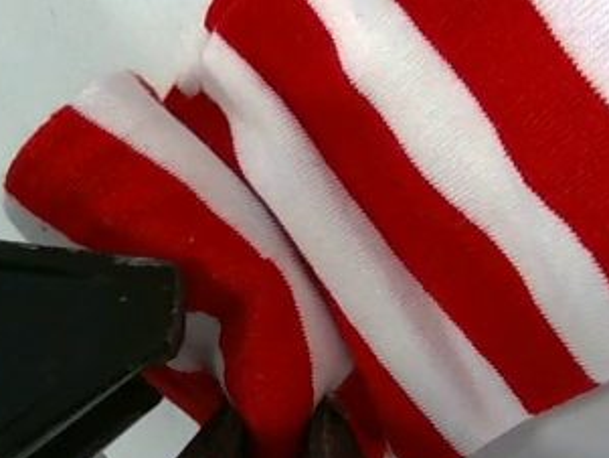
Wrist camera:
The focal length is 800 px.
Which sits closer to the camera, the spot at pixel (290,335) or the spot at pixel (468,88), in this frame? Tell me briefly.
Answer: The spot at pixel (468,88) sits closer.
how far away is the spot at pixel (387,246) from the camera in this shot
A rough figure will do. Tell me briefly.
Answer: The spot at pixel (387,246) sits about 125 mm away.
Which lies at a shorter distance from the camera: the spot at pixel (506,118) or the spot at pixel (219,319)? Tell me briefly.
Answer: The spot at pixel (506,118), by the look of it.
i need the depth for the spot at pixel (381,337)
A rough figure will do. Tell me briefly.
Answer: 127 mm, roughly.
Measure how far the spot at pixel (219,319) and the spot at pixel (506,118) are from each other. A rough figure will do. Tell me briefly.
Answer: That's roughly 56 mm.
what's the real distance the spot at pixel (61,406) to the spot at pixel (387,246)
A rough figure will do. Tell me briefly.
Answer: I get 54 mm.
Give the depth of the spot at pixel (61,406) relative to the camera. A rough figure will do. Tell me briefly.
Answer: Roughly 108 mm.
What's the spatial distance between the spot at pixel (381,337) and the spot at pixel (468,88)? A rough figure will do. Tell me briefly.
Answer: Straight line: 42 mm.
